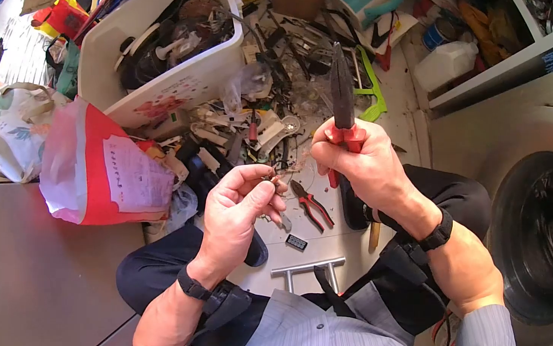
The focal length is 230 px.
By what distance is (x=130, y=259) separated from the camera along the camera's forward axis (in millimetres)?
341

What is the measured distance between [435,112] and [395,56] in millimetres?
276

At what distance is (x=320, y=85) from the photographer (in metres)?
0.716

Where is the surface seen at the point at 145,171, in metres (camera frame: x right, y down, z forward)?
(-0.340, -0.005, 0.540)

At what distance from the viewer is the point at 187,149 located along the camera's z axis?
0.728 m

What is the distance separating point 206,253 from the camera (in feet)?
0.835

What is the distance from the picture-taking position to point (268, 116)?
0.729m

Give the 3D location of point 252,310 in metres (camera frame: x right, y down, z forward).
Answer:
(-0.048, 0.281, 0.416)

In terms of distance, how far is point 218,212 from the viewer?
0.255m

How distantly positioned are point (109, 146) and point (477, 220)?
722 millimetres

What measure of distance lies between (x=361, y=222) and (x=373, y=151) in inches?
22.40

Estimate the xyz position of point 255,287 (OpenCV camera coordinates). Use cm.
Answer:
(-7.4, 41.5, 77.4)

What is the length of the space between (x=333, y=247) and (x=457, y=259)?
1.805 ft

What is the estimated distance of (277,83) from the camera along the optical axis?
2.367ft

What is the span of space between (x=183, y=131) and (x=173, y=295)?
63.0 cm

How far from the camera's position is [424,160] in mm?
692

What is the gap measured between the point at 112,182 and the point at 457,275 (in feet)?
2.078

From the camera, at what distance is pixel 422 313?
30.2 centimetres

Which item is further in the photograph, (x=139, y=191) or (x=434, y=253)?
(x=139, y=191)
